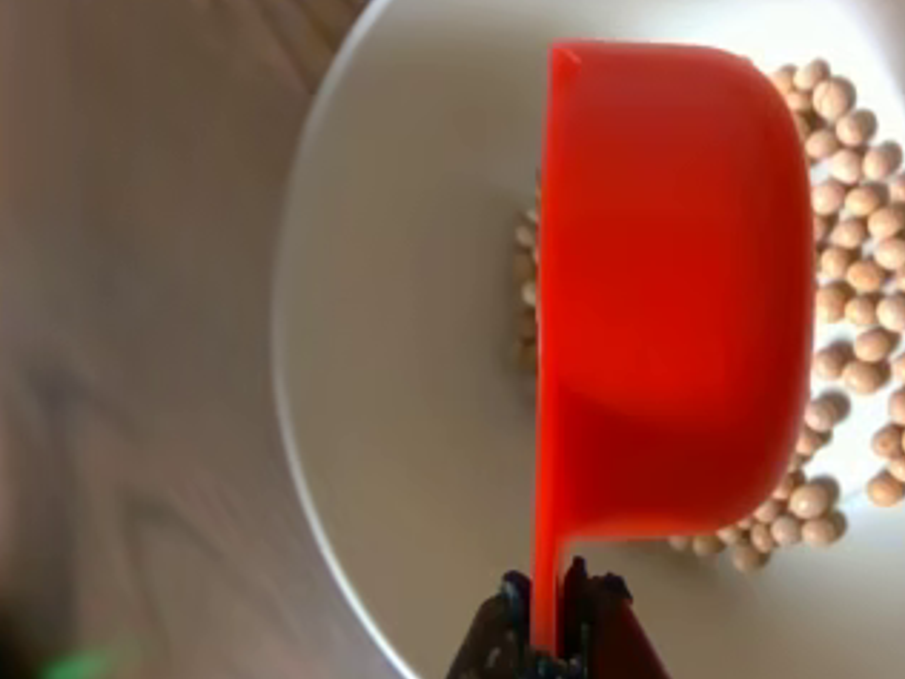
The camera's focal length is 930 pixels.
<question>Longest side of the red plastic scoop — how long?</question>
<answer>2.1 inches.</answer>
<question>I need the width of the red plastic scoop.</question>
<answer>Close to 1.1 inches.</answer>
